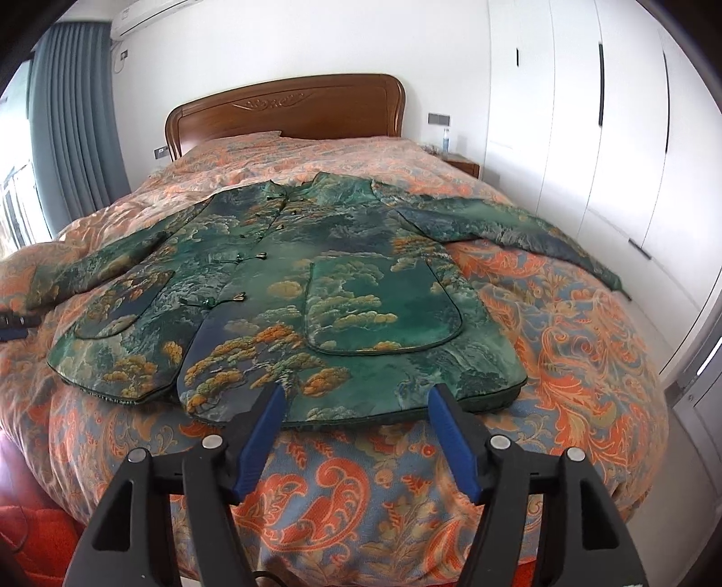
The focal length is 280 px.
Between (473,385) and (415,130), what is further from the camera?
(415,130)

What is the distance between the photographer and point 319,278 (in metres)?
0.285

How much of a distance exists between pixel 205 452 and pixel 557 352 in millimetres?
297

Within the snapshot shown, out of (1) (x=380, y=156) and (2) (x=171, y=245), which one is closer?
(2) (x=171, y=245)

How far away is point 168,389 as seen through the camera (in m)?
0.186

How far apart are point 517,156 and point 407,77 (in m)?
0.960

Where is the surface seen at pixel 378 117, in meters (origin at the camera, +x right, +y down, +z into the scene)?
(0.166, -1.361, 1.580)

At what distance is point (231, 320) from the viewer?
24.4cm

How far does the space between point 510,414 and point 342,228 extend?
32.6 centimetres

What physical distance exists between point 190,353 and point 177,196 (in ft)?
2.832

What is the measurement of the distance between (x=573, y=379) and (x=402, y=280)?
198 millimetres

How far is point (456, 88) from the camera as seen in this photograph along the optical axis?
147.5 cm

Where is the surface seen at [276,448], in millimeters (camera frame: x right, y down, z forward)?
(-59, 100, 184)

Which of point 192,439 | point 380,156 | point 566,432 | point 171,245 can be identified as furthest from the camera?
point 380,156

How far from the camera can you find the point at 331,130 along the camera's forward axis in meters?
1.619

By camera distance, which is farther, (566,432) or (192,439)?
(192,439)

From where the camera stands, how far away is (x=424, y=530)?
0.130 metres

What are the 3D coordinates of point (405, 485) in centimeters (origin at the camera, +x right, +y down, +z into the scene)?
(3.3, 11.0, 15.2)

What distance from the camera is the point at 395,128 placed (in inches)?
64.31

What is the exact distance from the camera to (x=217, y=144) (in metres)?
1.364

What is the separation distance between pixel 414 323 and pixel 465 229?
9.12 inches

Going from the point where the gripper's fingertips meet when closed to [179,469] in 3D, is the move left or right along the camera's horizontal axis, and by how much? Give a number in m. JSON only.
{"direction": "left", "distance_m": 0.051}

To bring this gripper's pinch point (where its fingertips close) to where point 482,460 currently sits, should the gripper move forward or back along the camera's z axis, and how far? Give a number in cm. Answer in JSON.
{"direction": "back", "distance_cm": 6.4}

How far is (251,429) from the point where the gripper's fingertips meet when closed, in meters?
0.061

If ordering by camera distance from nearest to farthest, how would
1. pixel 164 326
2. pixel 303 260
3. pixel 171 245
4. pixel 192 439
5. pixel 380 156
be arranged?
1. pixel 192 439
2. pixel 164 326
3. pixel 303 260
4. pixel 171 245
5. pixel 380 156

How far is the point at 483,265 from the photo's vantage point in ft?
1.163

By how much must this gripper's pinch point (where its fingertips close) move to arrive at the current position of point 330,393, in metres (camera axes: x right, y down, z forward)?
(-0.018, 0.018, 0.056)
